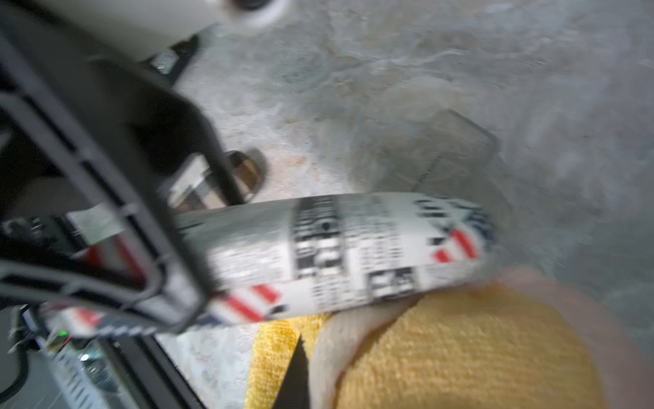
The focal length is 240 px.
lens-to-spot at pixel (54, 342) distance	33.2 cm
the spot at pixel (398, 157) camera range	30.3 cm
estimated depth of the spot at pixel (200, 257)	7.2 cm
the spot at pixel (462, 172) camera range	25.0 cm
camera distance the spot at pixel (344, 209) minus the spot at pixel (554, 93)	-20.1 cm
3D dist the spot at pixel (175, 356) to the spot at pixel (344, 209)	34.4 cm
